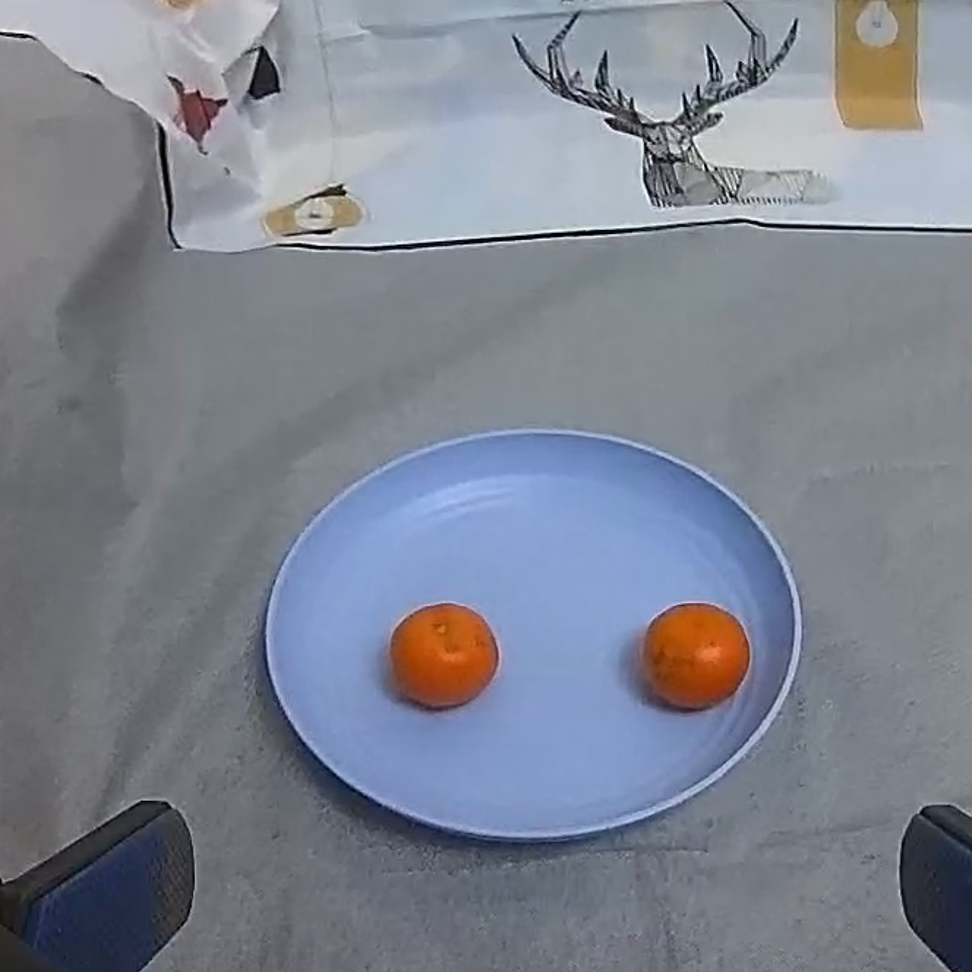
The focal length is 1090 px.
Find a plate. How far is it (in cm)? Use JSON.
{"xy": [441, 489], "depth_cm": 46.0}
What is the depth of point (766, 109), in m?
0.702
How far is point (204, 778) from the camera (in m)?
0.373
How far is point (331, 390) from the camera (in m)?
0.526
